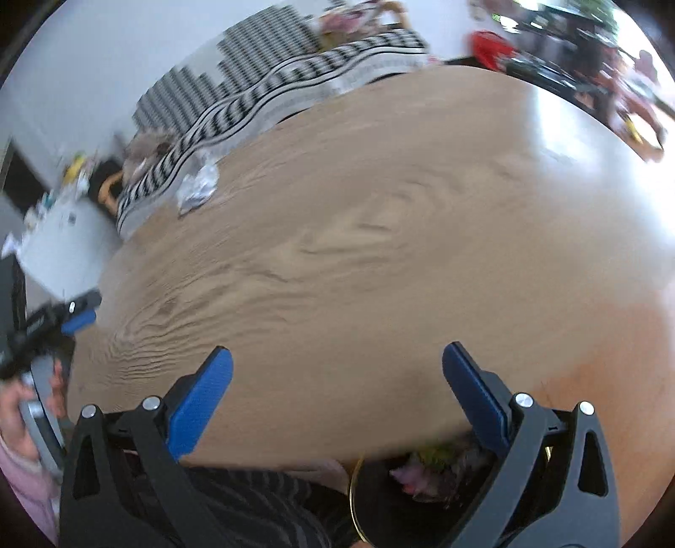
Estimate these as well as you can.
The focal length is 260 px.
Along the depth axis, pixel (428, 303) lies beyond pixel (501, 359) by 34 mm.
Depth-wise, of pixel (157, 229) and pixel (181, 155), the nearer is pixel (157, 229).
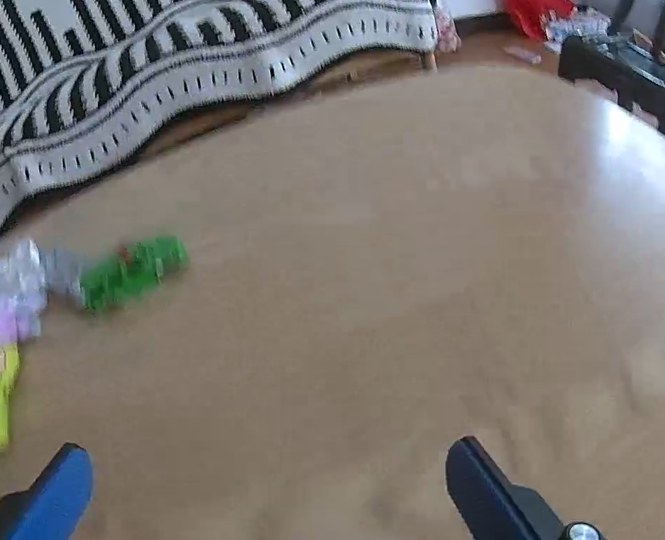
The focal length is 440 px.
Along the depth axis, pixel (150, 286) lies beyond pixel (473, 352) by 80 mm.
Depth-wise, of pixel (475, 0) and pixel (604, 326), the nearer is pixel (604, 326).
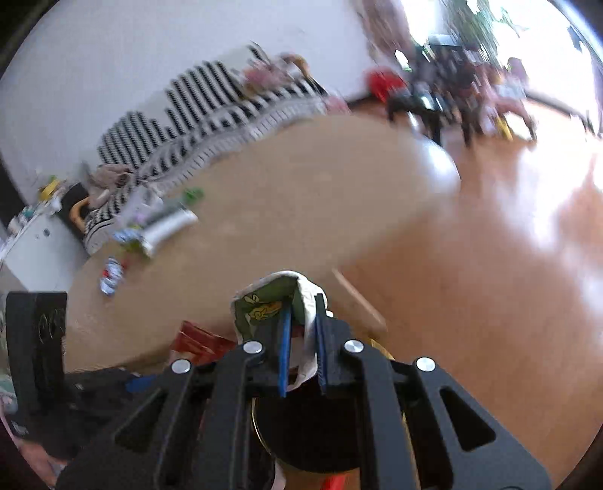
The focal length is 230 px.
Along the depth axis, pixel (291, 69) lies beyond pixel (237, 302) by 977 mm.
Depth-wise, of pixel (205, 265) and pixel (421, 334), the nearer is pixel (205, 265).
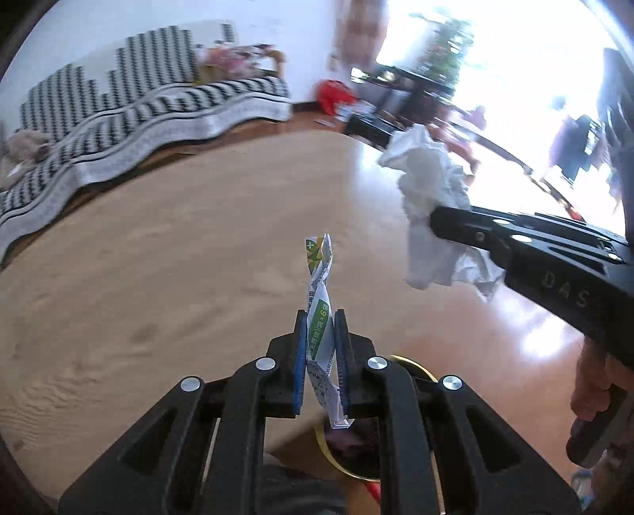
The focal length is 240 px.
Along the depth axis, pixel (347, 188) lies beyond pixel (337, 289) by 141 mm.
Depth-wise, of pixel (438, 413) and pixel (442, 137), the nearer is pixel (438, 413).
